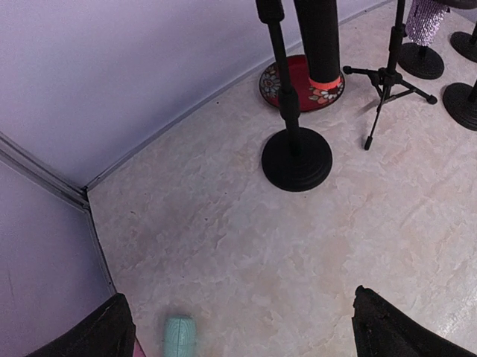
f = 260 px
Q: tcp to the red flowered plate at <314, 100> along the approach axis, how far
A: about 39.4 centimeters
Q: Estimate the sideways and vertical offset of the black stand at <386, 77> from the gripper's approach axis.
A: right by 22.8 centimeters; up by 7.7 centimeters
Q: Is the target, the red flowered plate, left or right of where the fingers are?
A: right
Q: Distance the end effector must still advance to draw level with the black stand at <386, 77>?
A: about 31.4 centimeters
